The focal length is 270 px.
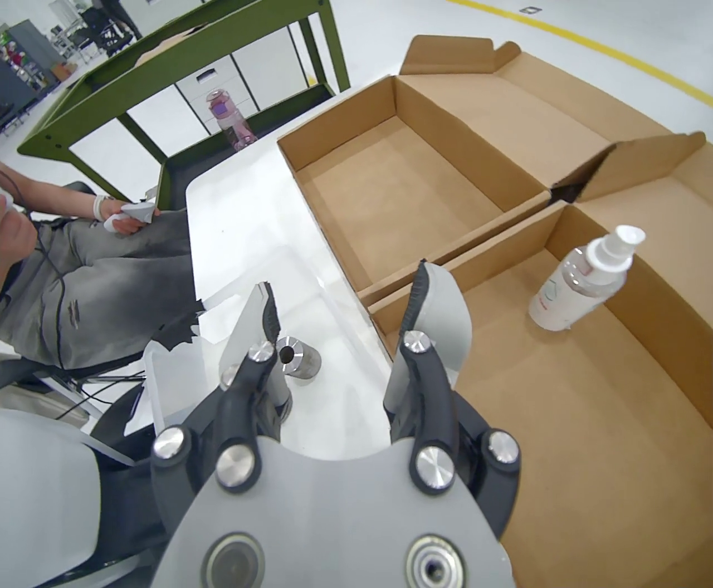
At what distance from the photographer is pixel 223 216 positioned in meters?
0.48

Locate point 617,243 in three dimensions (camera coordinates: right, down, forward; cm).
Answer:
(15.9, -2.4, 14.3)

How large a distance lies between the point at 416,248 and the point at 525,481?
0.823 feet

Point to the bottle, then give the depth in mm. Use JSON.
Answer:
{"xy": [580, 278], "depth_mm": 172}

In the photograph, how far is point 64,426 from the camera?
14.44 inches

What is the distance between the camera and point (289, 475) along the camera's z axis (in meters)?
0.06

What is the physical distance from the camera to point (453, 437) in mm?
64

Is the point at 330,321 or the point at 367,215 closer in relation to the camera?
the point at 330,321

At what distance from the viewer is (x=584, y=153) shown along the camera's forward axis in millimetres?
287

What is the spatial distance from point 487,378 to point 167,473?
26.2cm

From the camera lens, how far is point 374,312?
243mm

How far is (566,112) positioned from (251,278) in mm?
504

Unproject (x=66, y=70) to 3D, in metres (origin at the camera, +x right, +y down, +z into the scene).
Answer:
(-4.333, -3.343, 3.644)

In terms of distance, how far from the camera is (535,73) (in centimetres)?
40.6

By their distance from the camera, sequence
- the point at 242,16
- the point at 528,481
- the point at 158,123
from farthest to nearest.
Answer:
the point at 158,123
the point at 242,16
the point at 528,481

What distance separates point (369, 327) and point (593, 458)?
231 mm

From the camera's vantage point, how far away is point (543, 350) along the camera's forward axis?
0.800 ft

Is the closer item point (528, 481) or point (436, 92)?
point (528, 481)
